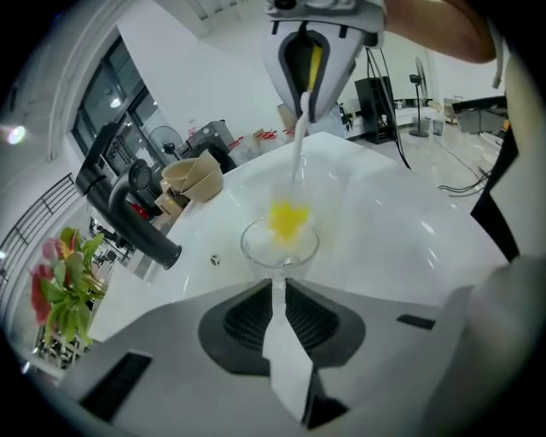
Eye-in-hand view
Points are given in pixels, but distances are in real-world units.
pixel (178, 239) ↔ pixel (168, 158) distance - 303.3 cm
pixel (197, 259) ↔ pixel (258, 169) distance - 23.3 cm
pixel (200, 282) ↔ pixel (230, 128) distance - 228.2 cm
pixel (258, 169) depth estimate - 29.6 cm
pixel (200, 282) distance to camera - 12.6 cm
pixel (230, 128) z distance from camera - 174.7 cm
